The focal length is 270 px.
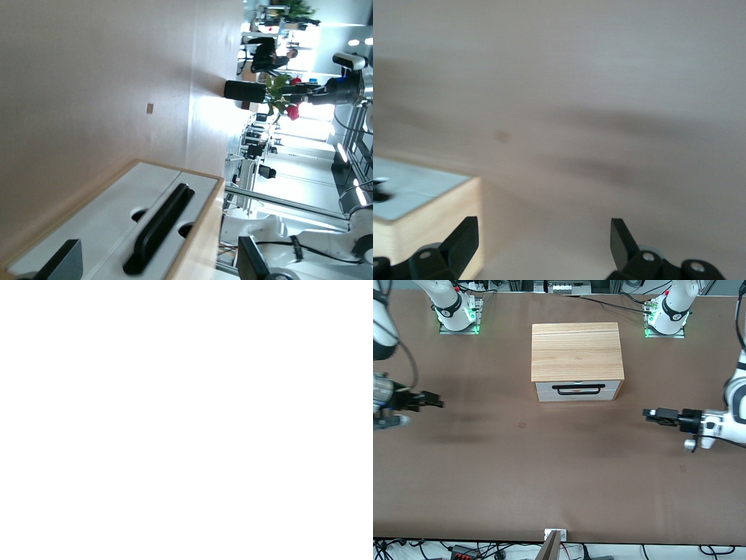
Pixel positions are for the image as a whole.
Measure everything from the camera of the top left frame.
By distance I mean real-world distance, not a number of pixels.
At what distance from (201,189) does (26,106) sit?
313 mm

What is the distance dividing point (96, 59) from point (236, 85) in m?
0.945

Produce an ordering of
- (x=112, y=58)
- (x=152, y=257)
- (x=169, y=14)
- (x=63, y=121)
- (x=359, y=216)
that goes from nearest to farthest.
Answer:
1. (x=152, y=257)
2. (x=63, y=121)
3. (x=112, y=58)
4. (x=169, y=14)
5. (x=359, y=216)

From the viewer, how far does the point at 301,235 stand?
38.45 inches

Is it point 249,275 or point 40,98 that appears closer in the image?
point 249,275

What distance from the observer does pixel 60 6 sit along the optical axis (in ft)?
1.121

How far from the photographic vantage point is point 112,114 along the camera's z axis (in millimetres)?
489

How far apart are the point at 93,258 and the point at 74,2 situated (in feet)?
1.138

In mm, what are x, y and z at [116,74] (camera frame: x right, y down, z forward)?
(-128, -121, 482)

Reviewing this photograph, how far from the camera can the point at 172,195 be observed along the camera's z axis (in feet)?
1.390

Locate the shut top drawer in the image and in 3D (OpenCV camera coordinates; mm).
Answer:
(104,238), at (-116, 139, 367)

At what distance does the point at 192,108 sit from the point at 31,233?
0.664 metres

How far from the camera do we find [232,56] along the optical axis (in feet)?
4.729

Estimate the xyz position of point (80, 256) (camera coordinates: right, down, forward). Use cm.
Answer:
(-6.0, 6.6, 14.6)

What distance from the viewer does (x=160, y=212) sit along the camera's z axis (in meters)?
0.388

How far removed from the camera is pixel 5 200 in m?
0.313

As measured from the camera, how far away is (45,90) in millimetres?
341

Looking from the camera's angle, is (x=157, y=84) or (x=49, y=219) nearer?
(x=49, y=219)
